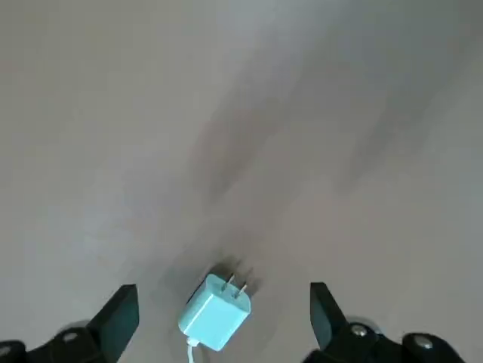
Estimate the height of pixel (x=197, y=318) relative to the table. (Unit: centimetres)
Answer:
2.7 centimeters
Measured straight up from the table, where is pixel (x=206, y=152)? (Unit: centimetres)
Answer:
0.0 centimeters
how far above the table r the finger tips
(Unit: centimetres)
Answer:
8.2 centimeters
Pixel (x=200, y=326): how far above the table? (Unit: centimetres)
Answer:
2.7 centimeters
